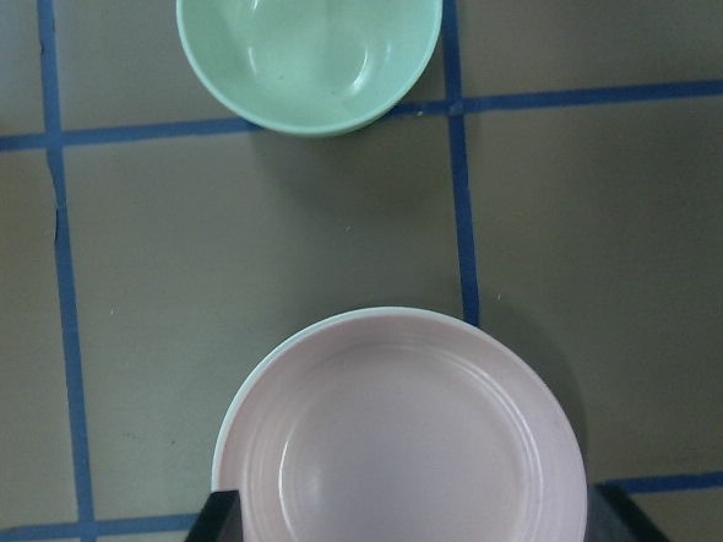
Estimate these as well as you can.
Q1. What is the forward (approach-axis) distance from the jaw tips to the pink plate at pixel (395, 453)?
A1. 17.1 cm.

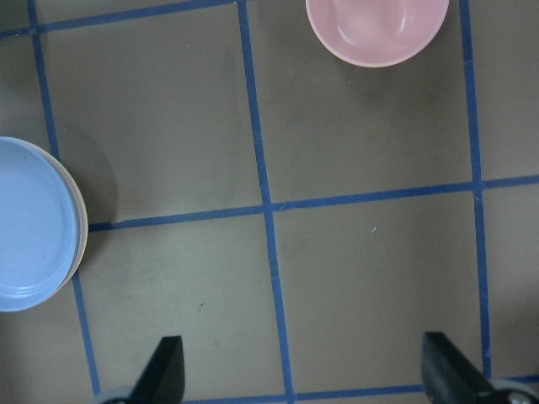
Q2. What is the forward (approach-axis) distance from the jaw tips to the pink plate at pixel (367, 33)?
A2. 28.9 cm.

